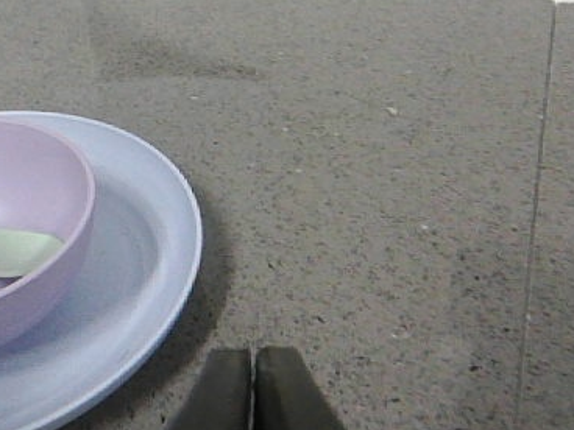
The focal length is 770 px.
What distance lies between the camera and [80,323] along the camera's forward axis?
34.8cm

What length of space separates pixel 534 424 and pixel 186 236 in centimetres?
17.2

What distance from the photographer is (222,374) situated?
106 mm

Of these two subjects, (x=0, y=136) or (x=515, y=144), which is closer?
(x=0, y=136)

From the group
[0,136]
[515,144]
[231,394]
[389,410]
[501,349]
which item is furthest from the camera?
[515,144]

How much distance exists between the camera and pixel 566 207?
42.4 centimetres

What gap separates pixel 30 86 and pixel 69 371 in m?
0.259

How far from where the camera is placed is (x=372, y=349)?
0.346m

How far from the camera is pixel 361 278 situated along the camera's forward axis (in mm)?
380

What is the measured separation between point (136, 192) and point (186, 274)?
81 mm

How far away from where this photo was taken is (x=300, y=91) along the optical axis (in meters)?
0.516

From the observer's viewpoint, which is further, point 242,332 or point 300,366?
point 242,332

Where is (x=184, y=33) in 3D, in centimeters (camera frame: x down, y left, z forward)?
(-13.6, 7.6, 57.8)

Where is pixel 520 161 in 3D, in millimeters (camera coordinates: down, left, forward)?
(-31, -134, 456)

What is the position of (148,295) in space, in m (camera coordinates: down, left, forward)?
(0.037, 0.064, 0.358)

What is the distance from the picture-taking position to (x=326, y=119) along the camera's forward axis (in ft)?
1.606

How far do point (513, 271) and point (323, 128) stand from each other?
154 mm

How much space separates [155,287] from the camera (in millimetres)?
359

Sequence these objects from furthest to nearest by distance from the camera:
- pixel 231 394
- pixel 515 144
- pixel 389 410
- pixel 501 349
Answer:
pixel 515 144
pixel 501 349
pixel 389 410
pixel 231 394

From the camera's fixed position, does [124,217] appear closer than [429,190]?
Yes

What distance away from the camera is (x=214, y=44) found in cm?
56.5

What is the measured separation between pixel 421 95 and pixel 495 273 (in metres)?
0.166

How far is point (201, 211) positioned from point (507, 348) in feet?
0.560
